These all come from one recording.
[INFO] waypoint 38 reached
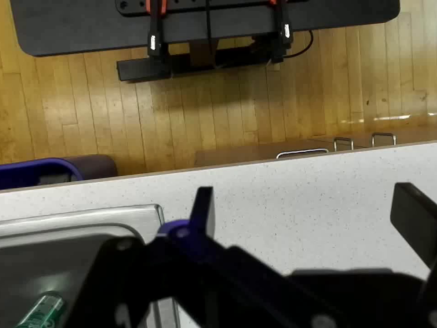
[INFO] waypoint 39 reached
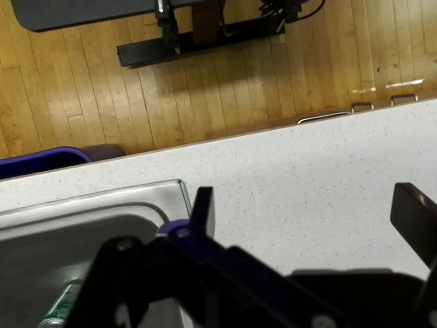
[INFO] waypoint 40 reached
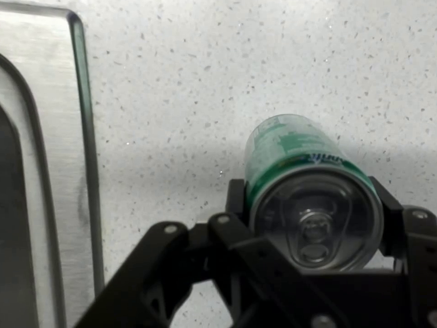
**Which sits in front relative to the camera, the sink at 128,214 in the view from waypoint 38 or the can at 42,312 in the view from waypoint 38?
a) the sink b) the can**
a

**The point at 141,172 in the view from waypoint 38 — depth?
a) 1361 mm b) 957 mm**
a

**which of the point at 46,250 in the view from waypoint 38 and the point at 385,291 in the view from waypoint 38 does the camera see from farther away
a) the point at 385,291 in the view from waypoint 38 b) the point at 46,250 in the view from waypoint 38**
b

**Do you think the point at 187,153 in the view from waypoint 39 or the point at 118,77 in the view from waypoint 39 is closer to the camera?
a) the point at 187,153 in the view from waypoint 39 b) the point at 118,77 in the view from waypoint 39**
a

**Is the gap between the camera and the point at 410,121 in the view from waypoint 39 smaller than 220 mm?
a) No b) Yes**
a

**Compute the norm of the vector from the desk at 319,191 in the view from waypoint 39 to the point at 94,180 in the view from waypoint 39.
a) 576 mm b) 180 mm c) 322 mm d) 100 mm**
c

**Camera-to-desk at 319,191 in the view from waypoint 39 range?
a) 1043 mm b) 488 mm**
b

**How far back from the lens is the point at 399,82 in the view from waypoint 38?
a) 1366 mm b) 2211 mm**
a

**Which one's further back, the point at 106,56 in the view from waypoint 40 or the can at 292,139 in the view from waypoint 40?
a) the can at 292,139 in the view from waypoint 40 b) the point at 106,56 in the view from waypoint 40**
b

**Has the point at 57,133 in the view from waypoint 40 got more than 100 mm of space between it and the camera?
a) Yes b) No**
a

